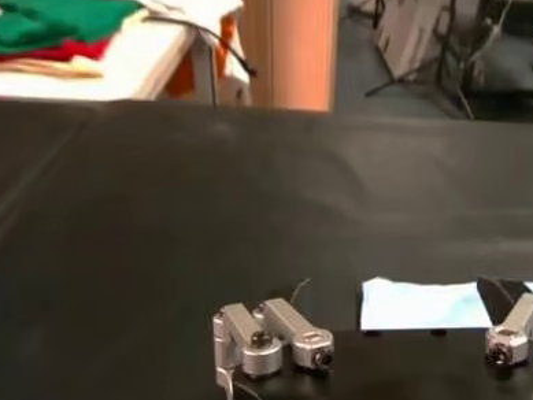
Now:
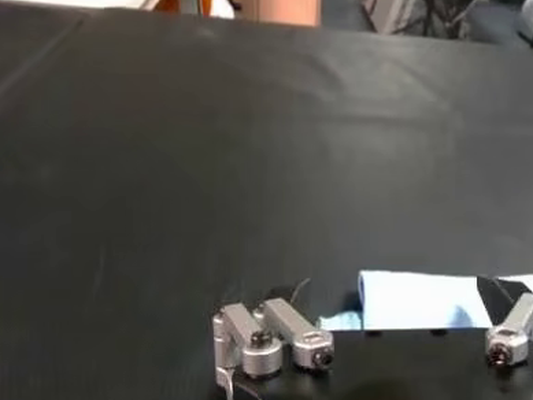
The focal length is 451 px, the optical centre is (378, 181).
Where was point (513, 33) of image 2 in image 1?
[527, 67]
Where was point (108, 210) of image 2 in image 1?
[98, 399]
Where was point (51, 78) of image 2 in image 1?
[46, 200]
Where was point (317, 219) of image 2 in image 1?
out of view
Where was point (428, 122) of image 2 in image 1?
[466, 240]
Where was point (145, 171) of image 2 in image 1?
[145, 334]
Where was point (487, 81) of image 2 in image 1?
[526, 176]
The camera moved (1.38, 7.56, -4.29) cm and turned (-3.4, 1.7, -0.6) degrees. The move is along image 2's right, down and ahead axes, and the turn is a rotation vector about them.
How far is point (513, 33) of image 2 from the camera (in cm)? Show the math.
Same point in image 1: (527, 67)
Lens distortion: small
With the camera's turn undone = (527, 67) rotated by (3.4, -1.7, 0.6) degrees = (516, 41)
Disparity in y = 41 − 33 = 8 px, too small to triangulate
Depth by eye ≈ 305.3 cm
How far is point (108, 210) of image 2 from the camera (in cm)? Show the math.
Same point in image 1: (98, 399)
Lens distortion: small
With the camera's turn undone = (98, 399) rotated by (3.4, -1.7, 0.6) degrees = (85, 368)
Disparity in y = 368 − 210 = 158 px
Pixels from centre = 368 − 181 = 187 px
Depth = (focal length × move down − pixels from centre × move ahead) / disparity = (451 × 7.56 − 187 × (-4.29)) / 158 = (3409.56 − (-802.23)) / 158 = 4211.79 / 158 = 26.7 cm
